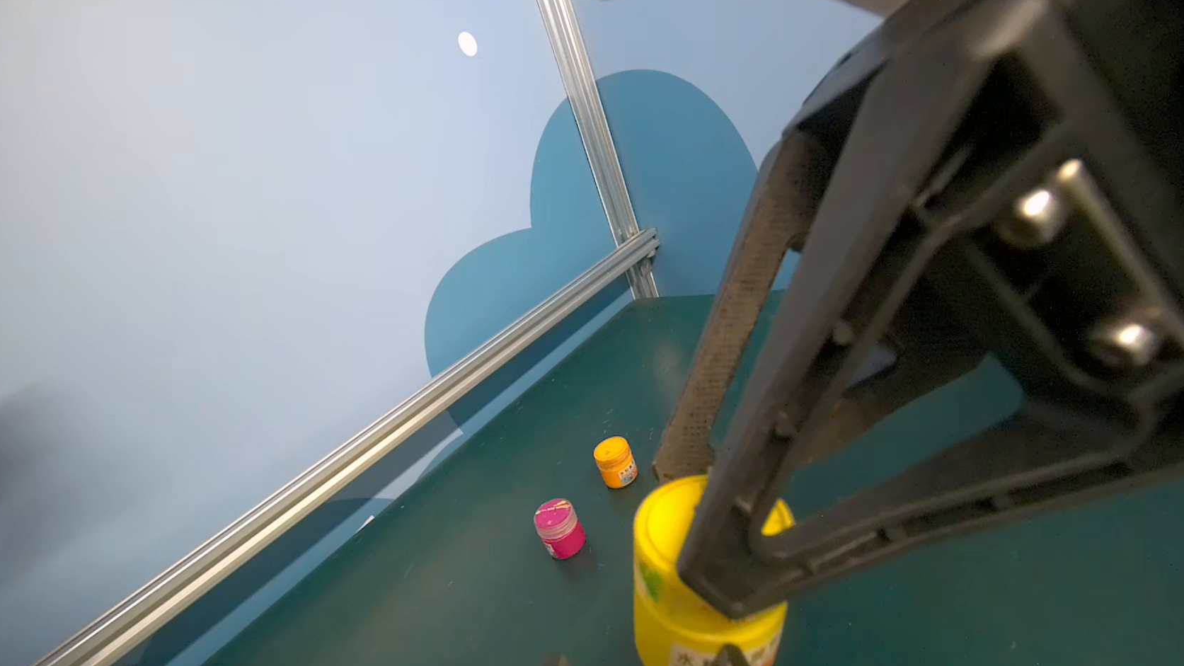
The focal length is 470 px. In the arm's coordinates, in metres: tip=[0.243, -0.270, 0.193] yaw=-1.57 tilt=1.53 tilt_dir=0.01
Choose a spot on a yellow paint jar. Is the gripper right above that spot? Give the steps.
Yellow paint jar: at (666, 625)
Going straight down, the gripper lands: below the picture
Error right in the picture: about 0.005 m
Error up in the picture: about 0.009 m
Picture right, in the arm's axes = (cos(yaw), sin(yaw)) = (cos(-1.57), sin(-1.57)) = (0.001, -1.000)
Picture up, in the arm's axes = (-sin(yaw), cos(yaw)) = (1.000, 0.001)
Move = error right * picture right + error up * picture up = 0.005 * (0.001, -1.000) + 0.009 * (1.000, 0.001) = (0.009, -0.005) m
New position = tip + move = (0.243, -0.270) + (0.009, -0.005) = (0.252, -0.275) m
Length of the move = sqrt(0.009^2 + (-0.005)^2) = 0.010 m
Lined up (within 0.02 m)? 0.010 < 0.02, so yes
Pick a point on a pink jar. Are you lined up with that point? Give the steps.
Pink jar: at (558, 529)
Going straight down, the gripper lands: below the picture
Error right in the picture: about -0.111 m
Error up in the picture: about 0.211 m
Picture right, in the arm's axes = (cos(yaw), sin(yaw)) = (cos(-1.57), sin(-1.57)) = (0.001, -1.000)
Picture up, in the arm's axes = (-sin(yaw), cos(yaw)) = (1.000, 0.001)
Move = error right * picture right + error up * picture up = -0.111 * (0.001, -1.000) + 0.211 * (1.000, 0.001) = (0.211, 0.111) m
New position = tip + move = (0.243, -0.270) + (0.211, 0.111) = (0.454, -0.159) m
Length of the move = sqrt(0.211^2 + 0.111^2) = 0.238 m
Lined up (within 0.02 m)? 0.238 >= 0.02, so no
